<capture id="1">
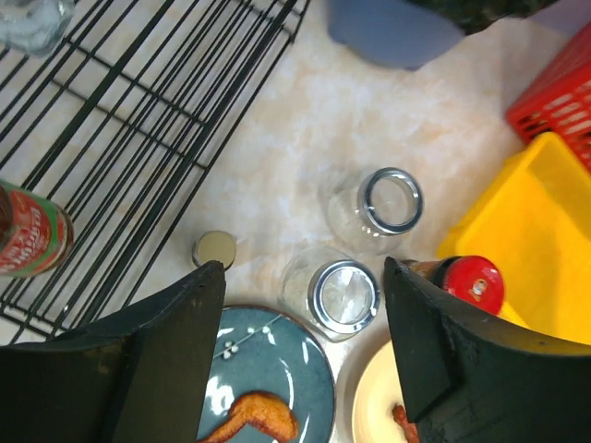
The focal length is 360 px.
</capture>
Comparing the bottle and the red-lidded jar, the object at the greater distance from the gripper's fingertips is the red-lidded jar.
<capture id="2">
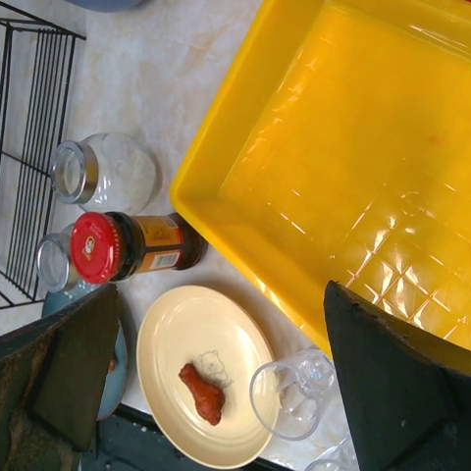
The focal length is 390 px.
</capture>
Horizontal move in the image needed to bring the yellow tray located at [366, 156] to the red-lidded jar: left.
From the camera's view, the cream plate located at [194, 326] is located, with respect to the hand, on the left.
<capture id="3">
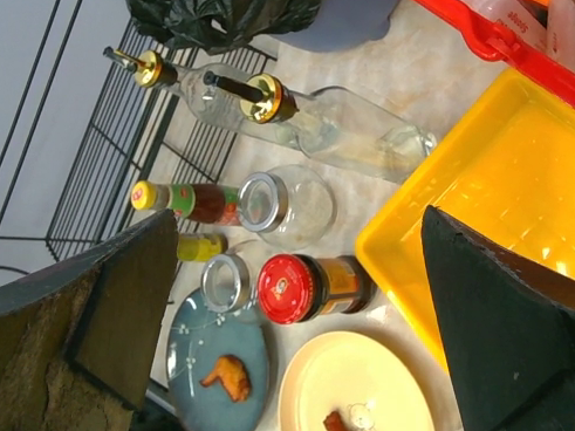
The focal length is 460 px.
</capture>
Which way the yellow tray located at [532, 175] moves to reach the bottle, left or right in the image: left.
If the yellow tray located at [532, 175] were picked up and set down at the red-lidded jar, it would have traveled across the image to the left.
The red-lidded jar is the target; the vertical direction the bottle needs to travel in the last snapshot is down.
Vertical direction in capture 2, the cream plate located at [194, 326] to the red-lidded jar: up.
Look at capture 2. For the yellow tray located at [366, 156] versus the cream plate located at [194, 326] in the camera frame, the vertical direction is up.
